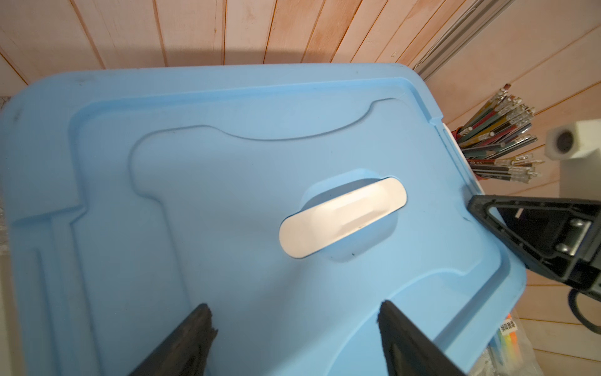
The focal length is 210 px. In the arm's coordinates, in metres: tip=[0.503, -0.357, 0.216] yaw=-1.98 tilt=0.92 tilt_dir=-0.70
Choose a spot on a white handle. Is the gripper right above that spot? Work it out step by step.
White handle: at (315, 227)
Spot straight below the gripper: (278, 311)
Error right in the picture ≈ 0.023 m
Error up in the picture ≈ 0.043 m
Picture right, in the arm's axes = (cos(yaw), sin(yaw)) = (cos(-1.98), sin(-1.98)) = (-0.398, -0.917)
Picture up, in the arm's axes = (-sin(yaw), cos(yaw)) = (0.917, -0.398)
Move = error right × picture right + error up × picture up = 0.023 × (-0.398, -0.917) + 0.043 × (0.917, -0.398) = (0.030, -0.038) m
New position = tip + move = (0.503, -0.357) + (0.030, -0.038) = (0.533, -0.395) m
Length of the move = √(0.030² + (-0.038)²) = 0.048 m
Lined up (within 0.02 m)? 0.048 ≥ 0.02, so no
